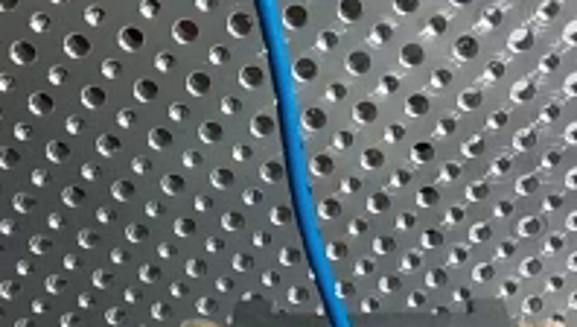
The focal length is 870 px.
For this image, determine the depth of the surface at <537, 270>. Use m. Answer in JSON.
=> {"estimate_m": 0.364}
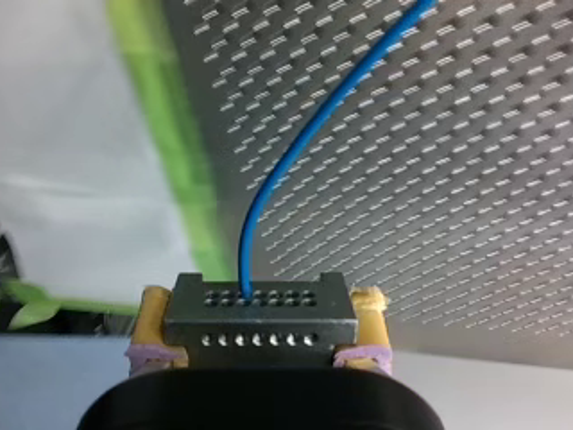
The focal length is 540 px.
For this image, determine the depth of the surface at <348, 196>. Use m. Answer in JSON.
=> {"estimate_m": 0.435}
